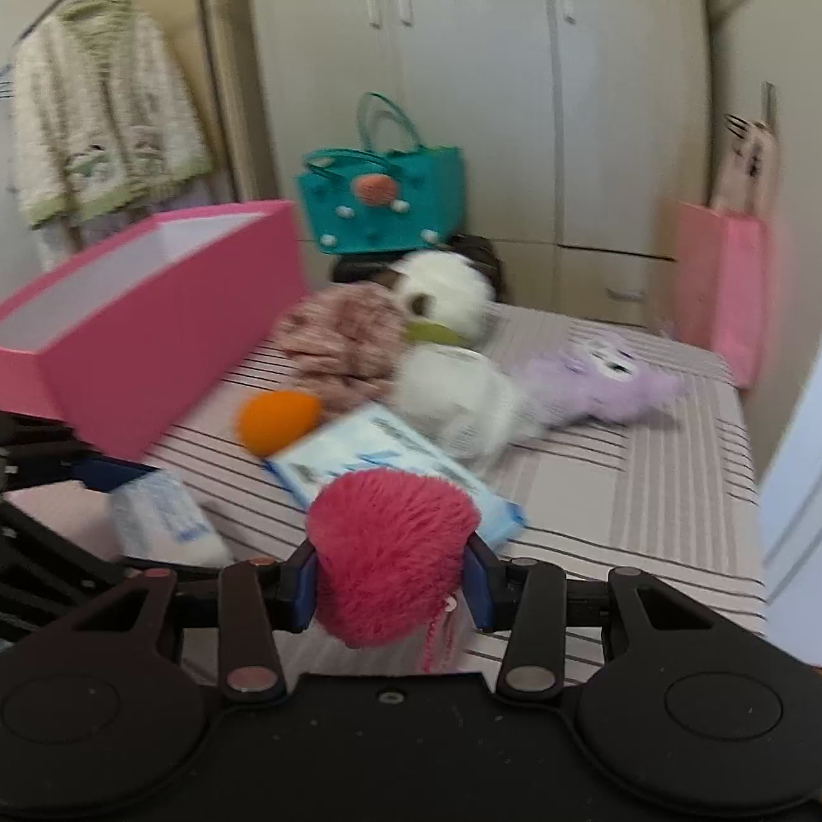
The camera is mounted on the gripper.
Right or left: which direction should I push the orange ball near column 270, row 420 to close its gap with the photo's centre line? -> Right
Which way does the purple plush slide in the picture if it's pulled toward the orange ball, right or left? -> Left
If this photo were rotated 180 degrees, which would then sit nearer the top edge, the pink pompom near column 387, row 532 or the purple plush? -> The pink pompom
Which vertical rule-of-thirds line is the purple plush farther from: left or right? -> Left
